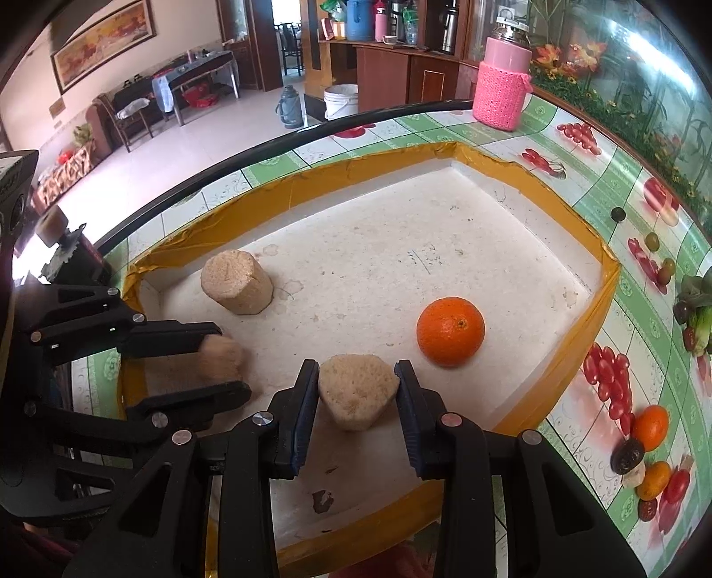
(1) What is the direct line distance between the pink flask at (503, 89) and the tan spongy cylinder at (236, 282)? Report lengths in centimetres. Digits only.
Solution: 39.9
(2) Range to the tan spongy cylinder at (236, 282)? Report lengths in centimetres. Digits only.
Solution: 13.5
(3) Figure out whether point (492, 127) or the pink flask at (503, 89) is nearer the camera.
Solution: pink flask at (503, 89)
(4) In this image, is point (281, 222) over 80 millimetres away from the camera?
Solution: yes
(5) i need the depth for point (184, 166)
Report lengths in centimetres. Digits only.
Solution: 169.6
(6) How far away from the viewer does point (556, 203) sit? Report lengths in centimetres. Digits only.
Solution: 15.6
